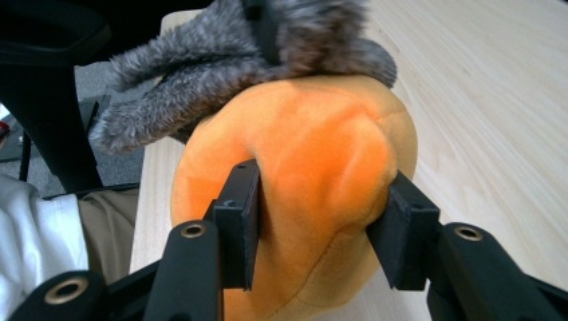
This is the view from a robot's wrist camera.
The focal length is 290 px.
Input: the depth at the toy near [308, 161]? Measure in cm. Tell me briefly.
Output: The toy near [308, 161] has a depth from the camera of 8.1 cm.
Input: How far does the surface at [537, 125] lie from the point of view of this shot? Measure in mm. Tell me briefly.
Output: The range from the camera to the surface at [537, 125] is 272 mm.
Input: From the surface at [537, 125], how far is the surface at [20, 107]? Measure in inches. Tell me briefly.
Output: distance from the surface at [537, 125] to the surface at [20, 107] is roughly 21.3 in
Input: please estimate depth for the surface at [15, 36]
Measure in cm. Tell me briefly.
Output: Seen from the camera, the surface at [15, 36] lies at a depth of 26.7 cm.
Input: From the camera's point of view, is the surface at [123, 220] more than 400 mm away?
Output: No.
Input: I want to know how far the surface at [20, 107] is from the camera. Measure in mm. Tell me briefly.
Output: The camera sees the surface at [20, 107] at a depth of 328 mm.
